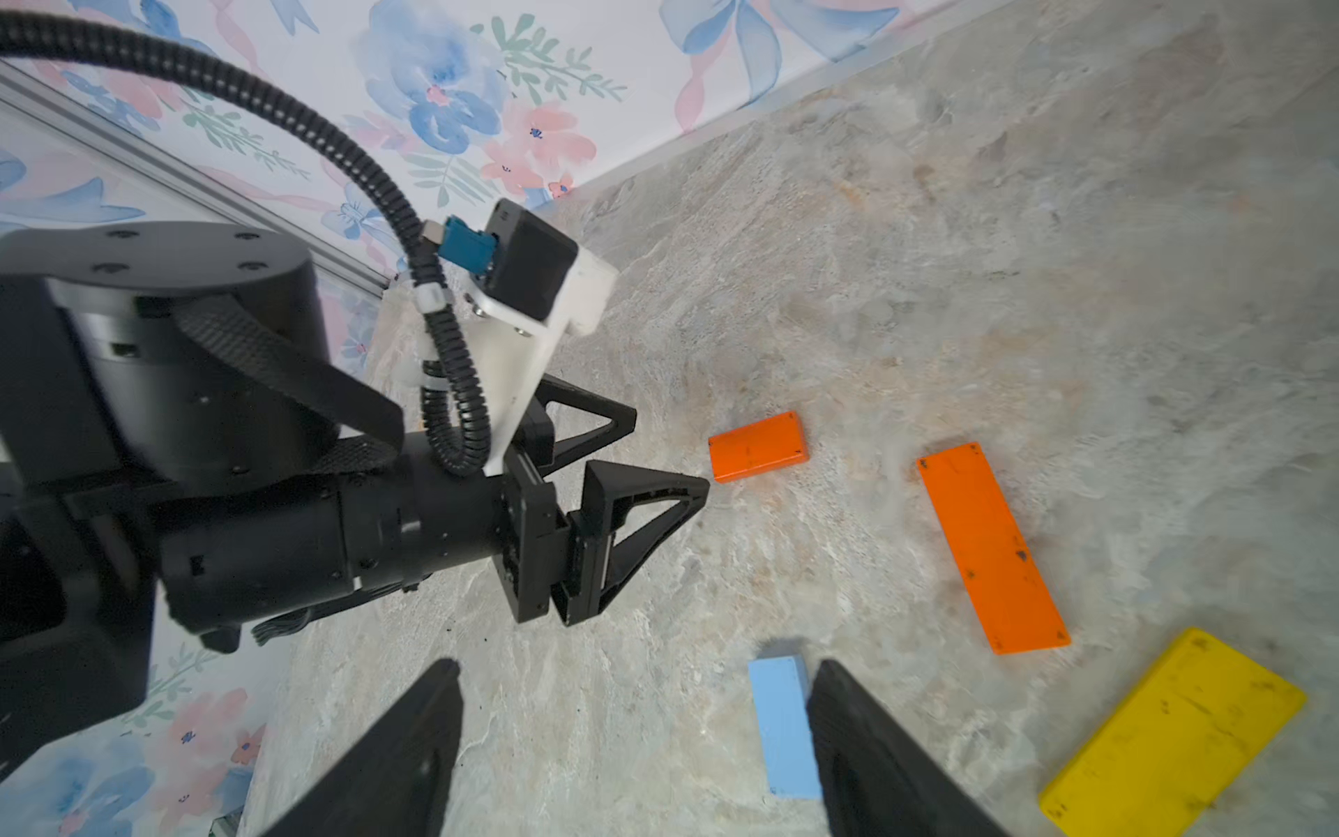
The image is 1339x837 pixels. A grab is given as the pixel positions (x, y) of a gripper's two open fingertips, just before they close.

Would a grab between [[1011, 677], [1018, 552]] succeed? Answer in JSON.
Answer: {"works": false, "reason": "finger_hits_object"}

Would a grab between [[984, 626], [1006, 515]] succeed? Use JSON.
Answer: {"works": false, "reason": "too_narrow"}

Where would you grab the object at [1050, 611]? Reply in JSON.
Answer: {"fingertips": [[928, 557], [1046, 530]]}

